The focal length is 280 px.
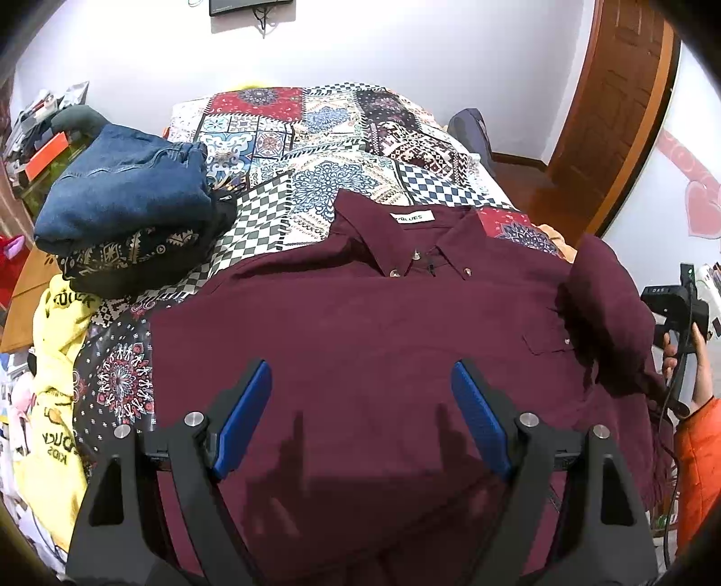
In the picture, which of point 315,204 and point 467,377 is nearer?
point 467,377

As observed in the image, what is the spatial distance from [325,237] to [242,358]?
165 millimetres

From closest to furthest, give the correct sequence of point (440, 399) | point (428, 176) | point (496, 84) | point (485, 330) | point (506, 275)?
point (440, 399)
point (485, 330)
point (506, 275)
point (428, 176)
point (496, 84)

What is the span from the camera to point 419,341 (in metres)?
0.212

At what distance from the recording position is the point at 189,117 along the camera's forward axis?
454 mm

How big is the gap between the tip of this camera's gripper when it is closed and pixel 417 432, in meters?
0.066

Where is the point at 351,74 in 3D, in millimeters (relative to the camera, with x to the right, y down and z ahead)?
(-54, -1126, 1121)

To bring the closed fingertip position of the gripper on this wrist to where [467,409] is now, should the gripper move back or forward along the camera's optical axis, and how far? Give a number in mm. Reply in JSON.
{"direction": "back", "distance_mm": 41}

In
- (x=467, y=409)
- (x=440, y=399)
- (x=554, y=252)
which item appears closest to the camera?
(x=467, y=409)

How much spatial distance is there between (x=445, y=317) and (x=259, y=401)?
0.179 m

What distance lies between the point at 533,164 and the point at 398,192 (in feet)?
7.025

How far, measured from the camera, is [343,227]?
26.6 cm

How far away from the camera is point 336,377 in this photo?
18.1 cm

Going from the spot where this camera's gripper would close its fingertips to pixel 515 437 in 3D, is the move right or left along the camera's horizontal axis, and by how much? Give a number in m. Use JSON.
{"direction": "right", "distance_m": 0.045}

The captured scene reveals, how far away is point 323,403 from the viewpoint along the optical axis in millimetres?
167

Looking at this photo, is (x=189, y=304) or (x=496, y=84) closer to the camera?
(x=189, y=304)

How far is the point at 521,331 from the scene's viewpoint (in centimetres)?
23.4

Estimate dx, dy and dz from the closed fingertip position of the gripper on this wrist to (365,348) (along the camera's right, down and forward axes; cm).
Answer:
(0.3, 0.7, 7.1)

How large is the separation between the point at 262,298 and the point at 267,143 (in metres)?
0.444

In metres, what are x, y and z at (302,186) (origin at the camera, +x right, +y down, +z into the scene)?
(-0.086, -0.152, 0.377)

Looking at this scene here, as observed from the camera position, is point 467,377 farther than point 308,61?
No

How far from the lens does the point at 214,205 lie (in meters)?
0.340

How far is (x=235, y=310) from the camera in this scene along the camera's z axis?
0.731 ft

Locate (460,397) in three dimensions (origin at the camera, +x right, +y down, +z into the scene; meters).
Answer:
(0.039, 0.041, 0.098)

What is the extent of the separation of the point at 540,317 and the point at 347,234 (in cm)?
22.3

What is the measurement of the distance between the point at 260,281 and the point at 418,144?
0.480m

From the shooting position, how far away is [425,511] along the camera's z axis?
0.369ft
